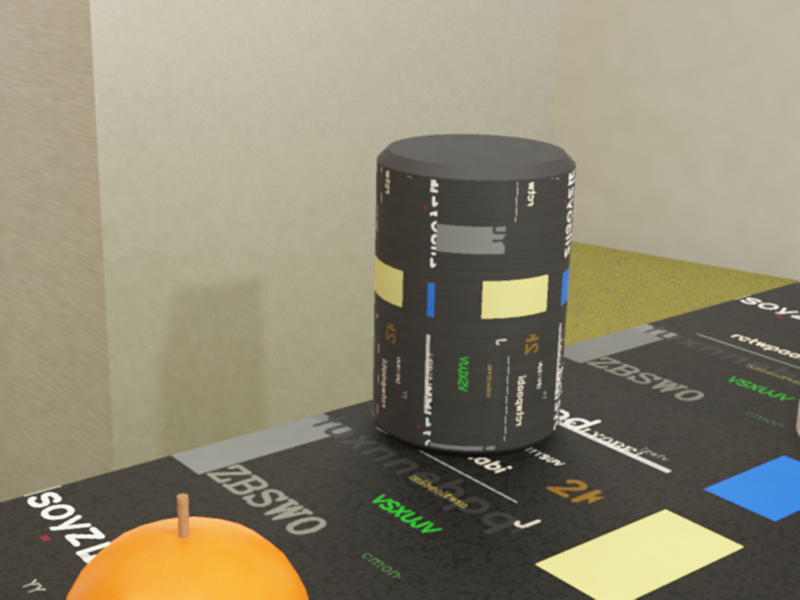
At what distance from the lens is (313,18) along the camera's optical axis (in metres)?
1.121

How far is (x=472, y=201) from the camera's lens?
42.5 centimetres

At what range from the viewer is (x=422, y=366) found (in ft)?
1.470

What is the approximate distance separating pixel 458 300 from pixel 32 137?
789 millimetres

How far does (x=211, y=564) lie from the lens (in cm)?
27.4

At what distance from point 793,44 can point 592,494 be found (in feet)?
8.402

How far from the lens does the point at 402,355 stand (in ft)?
1.485

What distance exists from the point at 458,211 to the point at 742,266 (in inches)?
104.73

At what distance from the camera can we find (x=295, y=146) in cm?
114.3

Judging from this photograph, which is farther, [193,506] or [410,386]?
[410,386]

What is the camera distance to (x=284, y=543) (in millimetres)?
393

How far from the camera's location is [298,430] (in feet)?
1.572

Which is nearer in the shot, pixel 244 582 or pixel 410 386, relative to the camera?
pixel 244 582

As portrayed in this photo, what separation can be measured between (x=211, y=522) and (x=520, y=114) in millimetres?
1066

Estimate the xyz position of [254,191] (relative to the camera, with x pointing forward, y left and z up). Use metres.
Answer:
(1.127, 0.133, 0.099)

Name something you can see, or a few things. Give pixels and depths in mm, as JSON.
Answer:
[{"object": "can", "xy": [471, 292], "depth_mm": 434}]

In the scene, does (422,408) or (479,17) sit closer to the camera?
(422,408)

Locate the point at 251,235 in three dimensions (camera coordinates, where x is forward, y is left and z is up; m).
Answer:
(1.137, 0.137, 0.060)
